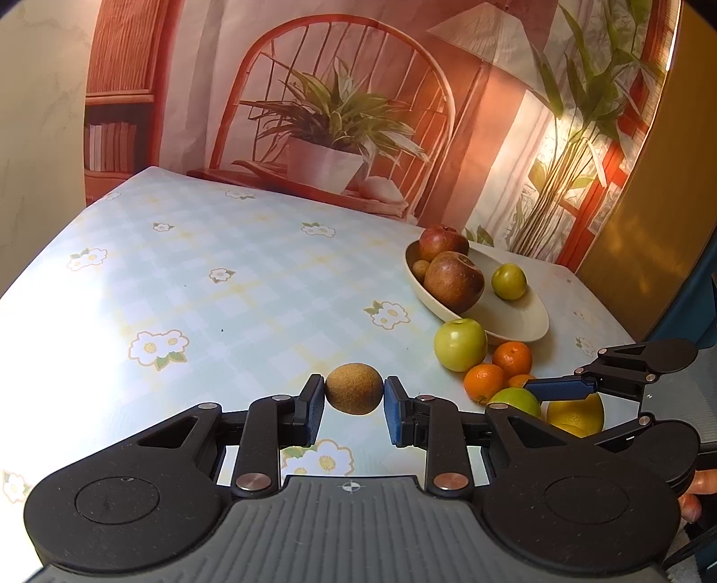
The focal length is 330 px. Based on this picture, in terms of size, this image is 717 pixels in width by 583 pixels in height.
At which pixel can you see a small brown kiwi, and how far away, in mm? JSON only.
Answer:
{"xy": [354, 388], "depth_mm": 142}

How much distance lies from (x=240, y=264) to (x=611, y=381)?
13.30 inches

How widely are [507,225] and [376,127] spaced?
1.232ft

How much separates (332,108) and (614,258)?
2.607 feet

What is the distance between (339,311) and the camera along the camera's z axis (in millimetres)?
308

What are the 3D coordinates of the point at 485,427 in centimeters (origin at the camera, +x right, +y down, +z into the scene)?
(4.0, 3.9, 8.9)

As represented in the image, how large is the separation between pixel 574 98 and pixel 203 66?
742 millimetres

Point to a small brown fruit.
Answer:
[420,268]

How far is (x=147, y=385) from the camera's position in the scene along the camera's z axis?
0.620 feet

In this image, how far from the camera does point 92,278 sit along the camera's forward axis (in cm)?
24.1

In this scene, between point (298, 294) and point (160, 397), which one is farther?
point (298, 294)

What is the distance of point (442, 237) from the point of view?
36.9 centimetres

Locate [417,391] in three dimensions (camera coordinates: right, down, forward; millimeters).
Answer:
(52, 73, 256)

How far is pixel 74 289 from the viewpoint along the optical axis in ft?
0.734

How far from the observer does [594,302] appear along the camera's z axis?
1.801 ft

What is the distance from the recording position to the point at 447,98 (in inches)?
20.16

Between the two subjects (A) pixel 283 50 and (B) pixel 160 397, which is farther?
(A) pixel 283 50

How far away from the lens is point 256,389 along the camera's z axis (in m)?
0.216

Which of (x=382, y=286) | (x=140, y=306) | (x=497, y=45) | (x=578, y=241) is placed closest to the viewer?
(x=140, y=306)
